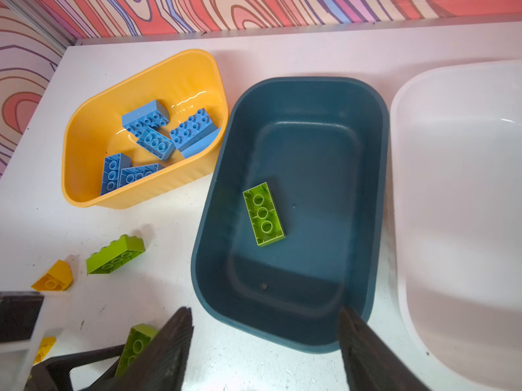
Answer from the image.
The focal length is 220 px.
If the gripper swept sideways toward the blue bricks, which of its sides, right or left, would the gripper reach first, as seen from the camera? Right.
In a sideways sweep starting at the far left edge of the camera view, does the gripper line up with the blue bricks after or before its current spot? Before.
